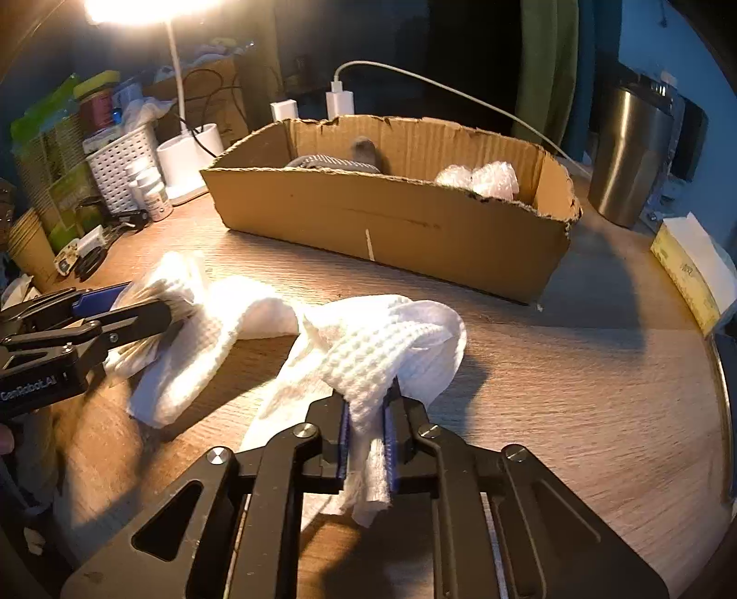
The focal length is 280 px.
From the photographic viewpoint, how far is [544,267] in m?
0.130

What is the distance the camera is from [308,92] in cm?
52.3

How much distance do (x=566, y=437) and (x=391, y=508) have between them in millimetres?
92

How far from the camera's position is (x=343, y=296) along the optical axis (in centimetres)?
17.4

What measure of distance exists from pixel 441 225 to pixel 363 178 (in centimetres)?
4.6

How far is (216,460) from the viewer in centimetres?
6.1

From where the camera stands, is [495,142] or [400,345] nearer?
[400,345]

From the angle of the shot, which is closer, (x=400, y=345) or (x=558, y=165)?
(x=400, y=345)

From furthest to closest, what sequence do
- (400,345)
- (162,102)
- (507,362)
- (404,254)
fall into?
1. (162,102)
2. (404,254)
3. (507,362)
4. (400,345)

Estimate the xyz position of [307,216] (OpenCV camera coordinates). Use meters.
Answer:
(-0.037, -0.055, 0.176)

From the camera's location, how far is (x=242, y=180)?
0.553ft

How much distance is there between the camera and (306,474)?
66 millimetres

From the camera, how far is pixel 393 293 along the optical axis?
17.3 centimetres

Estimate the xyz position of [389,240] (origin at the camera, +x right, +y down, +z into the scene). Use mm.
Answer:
(15, -36, 166)

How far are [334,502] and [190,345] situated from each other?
11.0cm

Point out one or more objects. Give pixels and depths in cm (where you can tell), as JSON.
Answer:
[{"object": "steel tumbler", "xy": [627, 152]}, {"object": "tissue pack", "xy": [691, 272]}, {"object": "cardboard box", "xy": [392, 221], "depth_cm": 15.1}, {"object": "grey cloth", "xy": [336, 161], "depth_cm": 23.5}, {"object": "bunched white paper towel", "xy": [383, 350], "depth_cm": 10.5}]

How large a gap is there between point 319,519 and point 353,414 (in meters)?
0.054

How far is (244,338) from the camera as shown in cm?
14.6
